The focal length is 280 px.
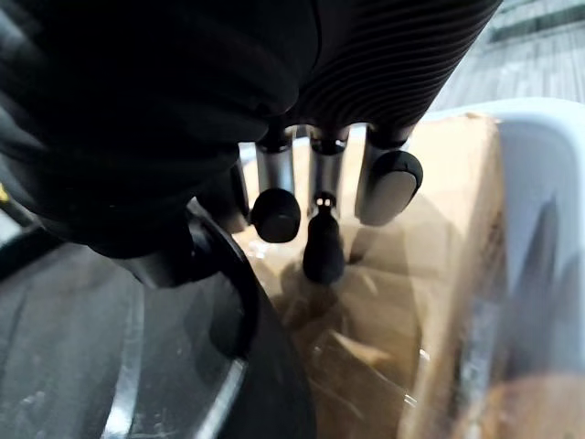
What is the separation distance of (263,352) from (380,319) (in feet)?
0.243

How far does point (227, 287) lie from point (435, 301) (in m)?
0.091

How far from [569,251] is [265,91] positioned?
0.453 ft

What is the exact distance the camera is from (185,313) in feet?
0.305

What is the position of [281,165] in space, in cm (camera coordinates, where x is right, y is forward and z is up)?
(-0.2, 11.6, 2.8)

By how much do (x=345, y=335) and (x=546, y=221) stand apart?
0.359 feet

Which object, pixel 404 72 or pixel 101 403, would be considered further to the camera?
pixel 101 403

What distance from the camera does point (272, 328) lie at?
0.075m

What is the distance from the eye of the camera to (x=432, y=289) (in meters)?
0.124

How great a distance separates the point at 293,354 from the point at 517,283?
0.113 m

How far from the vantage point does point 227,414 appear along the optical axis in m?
0.063

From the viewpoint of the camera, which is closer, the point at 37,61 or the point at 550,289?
the point at 37,61

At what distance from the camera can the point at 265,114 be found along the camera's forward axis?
6.6 cm

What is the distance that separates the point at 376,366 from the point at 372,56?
10.9cm

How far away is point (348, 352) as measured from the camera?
0.121 meters

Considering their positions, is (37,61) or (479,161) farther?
(479,161)

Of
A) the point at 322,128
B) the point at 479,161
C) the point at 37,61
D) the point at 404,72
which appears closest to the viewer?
the point at 37,61

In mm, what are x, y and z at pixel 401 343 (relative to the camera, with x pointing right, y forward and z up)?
(48, 115, -46)

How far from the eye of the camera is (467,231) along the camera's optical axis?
13.2 centimetres

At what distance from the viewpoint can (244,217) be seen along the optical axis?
11.9cm

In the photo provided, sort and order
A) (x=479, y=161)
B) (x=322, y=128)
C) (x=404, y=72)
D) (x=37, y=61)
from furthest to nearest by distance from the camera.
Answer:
(x=479, y=161) > (x=322, y=128) > (x=404, y=72) > (x=37, y=61)

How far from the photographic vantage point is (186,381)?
0.092 meters

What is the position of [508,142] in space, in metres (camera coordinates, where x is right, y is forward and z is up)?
(0.126, 0.156, 0.051)
